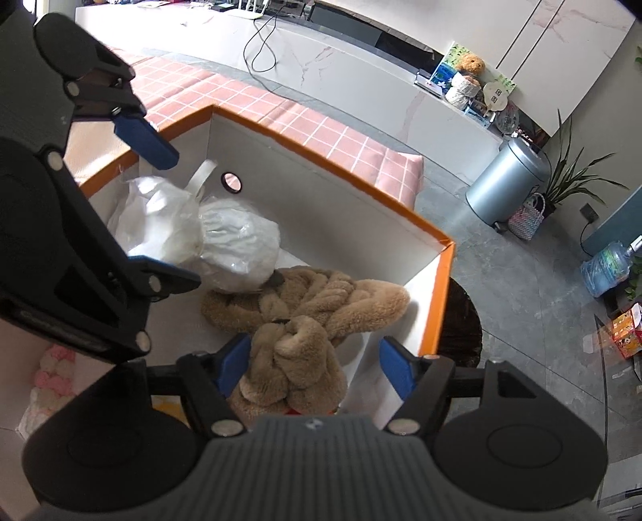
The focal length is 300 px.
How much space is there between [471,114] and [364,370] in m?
1.416

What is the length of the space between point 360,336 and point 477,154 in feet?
4.412

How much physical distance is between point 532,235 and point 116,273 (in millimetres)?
1649

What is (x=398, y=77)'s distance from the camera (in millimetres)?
1098

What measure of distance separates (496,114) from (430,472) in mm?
1600

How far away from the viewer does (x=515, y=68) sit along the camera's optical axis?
3.205 feet

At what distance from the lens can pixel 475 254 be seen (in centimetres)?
108.4

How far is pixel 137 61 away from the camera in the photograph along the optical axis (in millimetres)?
405

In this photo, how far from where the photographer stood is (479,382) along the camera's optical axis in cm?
8.3

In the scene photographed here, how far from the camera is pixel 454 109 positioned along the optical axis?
3.656 ft

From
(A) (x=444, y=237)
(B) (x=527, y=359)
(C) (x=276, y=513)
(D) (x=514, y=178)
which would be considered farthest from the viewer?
(D) (x=514, y=178)

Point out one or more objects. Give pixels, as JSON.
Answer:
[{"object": "brown plush toy", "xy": [317, 304]}]

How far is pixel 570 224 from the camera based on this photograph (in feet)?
4.676

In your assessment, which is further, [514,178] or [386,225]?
[514,178]

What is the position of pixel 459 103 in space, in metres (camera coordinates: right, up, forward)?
(0.667, 0.779, 1.141)

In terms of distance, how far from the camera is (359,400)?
7.81 inches

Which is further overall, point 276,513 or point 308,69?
point 308,69

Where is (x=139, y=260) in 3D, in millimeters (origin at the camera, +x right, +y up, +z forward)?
(-75, 4, 111)
